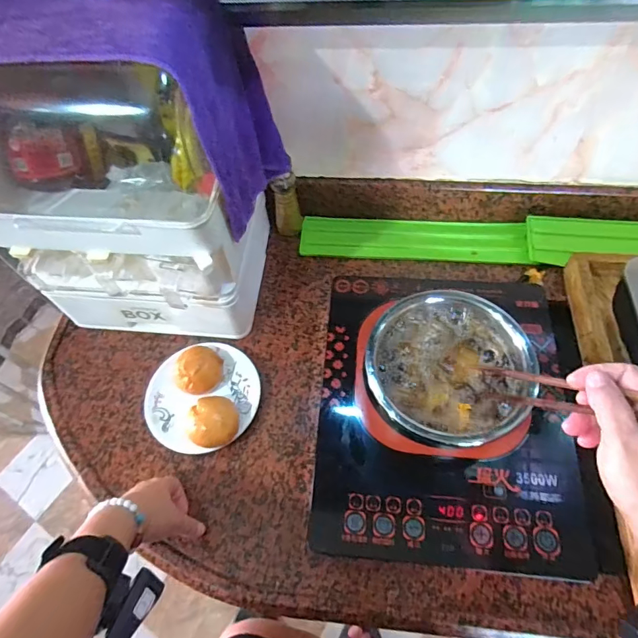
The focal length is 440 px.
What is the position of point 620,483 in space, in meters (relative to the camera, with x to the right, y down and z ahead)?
(0.201, 0.110, 0.293)

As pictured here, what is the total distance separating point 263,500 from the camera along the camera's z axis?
553 millimetres

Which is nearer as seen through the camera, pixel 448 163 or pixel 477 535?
pixel 477 535

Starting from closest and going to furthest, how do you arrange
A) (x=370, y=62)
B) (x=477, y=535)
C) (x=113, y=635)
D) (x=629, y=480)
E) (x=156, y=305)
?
(x=629, y=480)
(x=113, y=635)
(x=477, y=535)
(x=370, y=62)
(x=156, y=305)

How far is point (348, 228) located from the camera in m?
0.751

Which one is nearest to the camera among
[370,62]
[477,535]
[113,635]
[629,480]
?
[629,480]

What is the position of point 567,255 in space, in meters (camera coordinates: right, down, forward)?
(0.392, -0.099, 0.692)

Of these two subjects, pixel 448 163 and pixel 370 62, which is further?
pixel 448 163

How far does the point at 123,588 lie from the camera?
387 mm

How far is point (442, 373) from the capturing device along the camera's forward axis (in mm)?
550

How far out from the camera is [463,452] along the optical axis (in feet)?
1.825

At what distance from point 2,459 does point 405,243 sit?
55.11 inches

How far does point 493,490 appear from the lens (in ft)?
1.725

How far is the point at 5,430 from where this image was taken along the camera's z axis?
1380mm

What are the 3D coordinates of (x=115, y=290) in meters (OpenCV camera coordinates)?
(-0.256, -0.036, 0.553)

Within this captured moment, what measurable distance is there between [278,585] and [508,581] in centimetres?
26.2

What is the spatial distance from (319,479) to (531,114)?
0.558m

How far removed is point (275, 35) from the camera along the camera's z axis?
531 millimetres

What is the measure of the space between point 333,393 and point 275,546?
19.8 centimetres

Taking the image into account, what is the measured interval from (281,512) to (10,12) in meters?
0.581

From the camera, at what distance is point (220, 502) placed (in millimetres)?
553

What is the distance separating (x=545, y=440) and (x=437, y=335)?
18.8cm

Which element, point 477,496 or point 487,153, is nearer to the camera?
point 477,496
